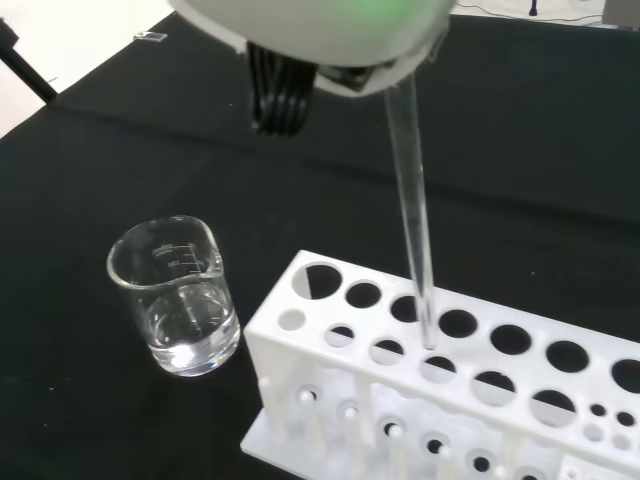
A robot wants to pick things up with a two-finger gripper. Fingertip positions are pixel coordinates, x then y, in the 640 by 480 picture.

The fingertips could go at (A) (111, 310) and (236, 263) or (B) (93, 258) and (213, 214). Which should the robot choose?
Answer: A

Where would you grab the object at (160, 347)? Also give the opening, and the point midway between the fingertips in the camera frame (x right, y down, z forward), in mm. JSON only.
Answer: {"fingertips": [[107, 307], [235, 255]], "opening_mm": 90, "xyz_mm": [-101, 27, 411]}

